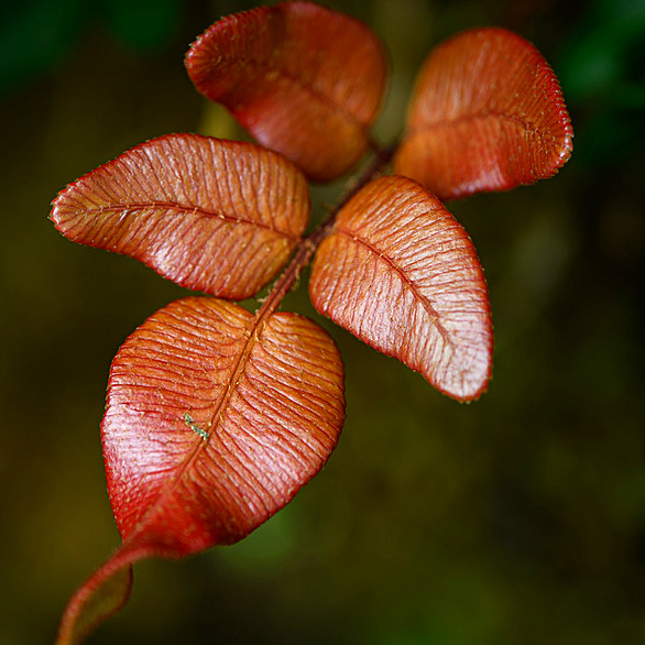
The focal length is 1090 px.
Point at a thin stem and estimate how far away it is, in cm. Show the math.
Location: (324, 229)
Endpoints: (258, 321), (396, 141)
Size in pixels = √((396 - 258)² + (321 - 141)²) = 227 px
True size ≈ 2.8 cm
Depth = focal length · true size / size in pixels = 1090 · 2.8 / 227 = 13.4 cm
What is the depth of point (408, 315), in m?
0.120
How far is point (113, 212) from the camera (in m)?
0.125
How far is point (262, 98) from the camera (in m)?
0.142
